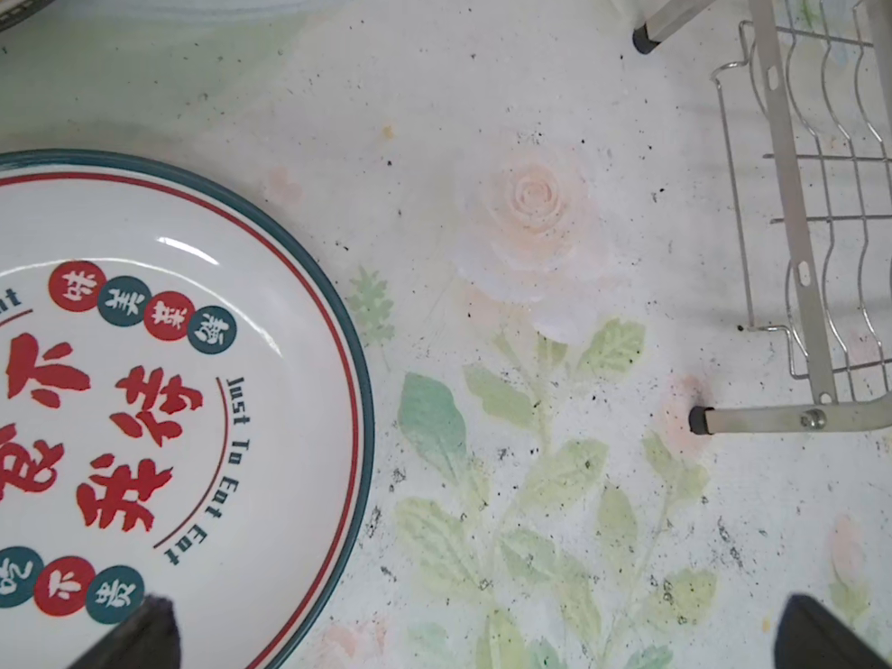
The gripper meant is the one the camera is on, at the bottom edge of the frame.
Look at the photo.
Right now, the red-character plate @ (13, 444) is 20 cm from the gripper tips.
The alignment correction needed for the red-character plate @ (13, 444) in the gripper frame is 16 cm left and 5 cm down.
